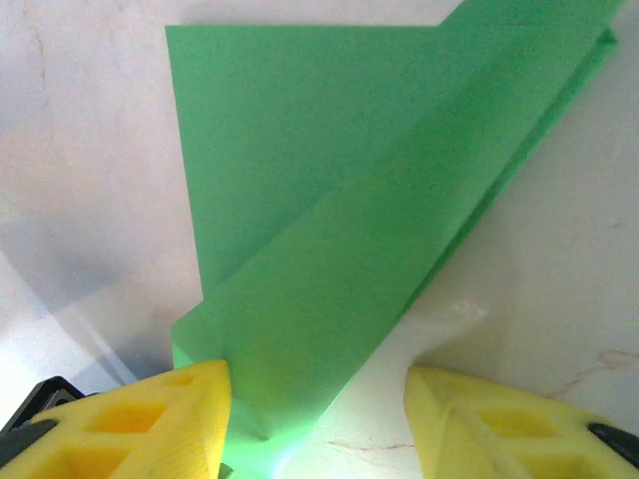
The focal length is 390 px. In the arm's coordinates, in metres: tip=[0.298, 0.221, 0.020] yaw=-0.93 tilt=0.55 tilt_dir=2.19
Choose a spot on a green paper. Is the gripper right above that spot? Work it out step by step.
Green paper: at (346, 150)
Spot straight below the gripper: (331, 369)
Gap right in the picture: about 0.001 m
Gap up in the picture: about 0.054 m
Picture right, in the arm's axes = (cos(yaw), sin(yaw)) = (cos(-0.93), sin(-0.93)) = (0.598, -0.802)
Picture up, in the arm's axes = (-sin(yaw), cos(yaw)) = (0.802, 0.598)
Move = gap right * picture right + gap up * picture up = 0.001 * (0.598, -0.802) + 0.054 * (0.802, 0.598) = (0.044, 0.031) m
New position = tip + move = (0.298, 0.221) + (0.044, 0.031) = (0.342, 0.252) m
Length of the move = sqrt(0.044^2 + 0.031^2) = 0.054 m
Lined up (within 0.02 m)? 0.054 >= 0.02, so no
